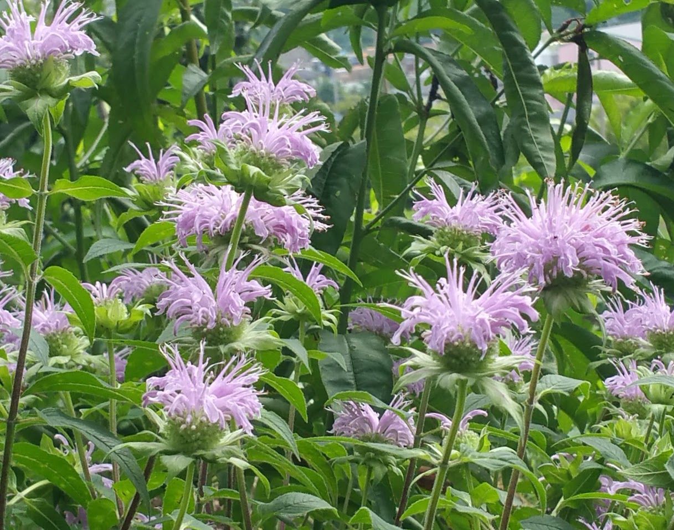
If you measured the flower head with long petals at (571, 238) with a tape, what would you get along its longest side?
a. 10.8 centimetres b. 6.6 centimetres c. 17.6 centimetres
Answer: b
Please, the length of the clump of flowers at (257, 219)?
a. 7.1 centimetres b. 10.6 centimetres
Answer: a
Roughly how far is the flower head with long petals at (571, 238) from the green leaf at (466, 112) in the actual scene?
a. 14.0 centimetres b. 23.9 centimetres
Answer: a
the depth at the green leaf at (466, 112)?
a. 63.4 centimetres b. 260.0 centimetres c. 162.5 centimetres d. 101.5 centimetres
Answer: a
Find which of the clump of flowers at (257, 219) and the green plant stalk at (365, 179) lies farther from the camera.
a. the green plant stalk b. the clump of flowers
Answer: a
